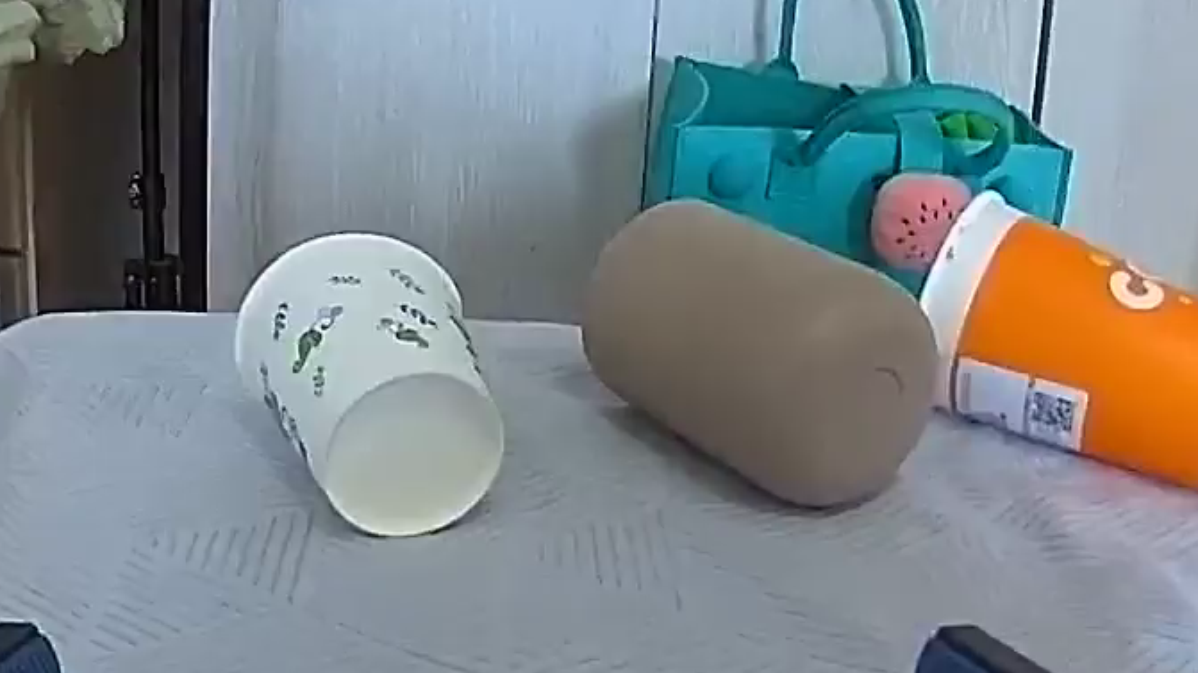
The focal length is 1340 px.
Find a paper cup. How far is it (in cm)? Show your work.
Pixel: (374, 386)
Edges: (277, 420), (476, 350)
Size in the image = √((476 − 277)² + (420 − 350)²) = 211 px
Actual size ≈ 5.9 cm
Distance from the camera = focal length × actual size / size in the image = 1340 × 5.9 / 211 = 37.5 cm
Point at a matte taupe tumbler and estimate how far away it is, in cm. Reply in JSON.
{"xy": [757, 354], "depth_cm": 38.6}
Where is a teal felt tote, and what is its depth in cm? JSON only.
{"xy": [816, 154], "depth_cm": 84.7}
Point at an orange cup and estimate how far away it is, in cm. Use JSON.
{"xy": [1111, 359], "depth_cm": 42.0}
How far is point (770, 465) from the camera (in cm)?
38.7
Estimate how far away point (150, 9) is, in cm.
120.5
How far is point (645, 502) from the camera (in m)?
0.395
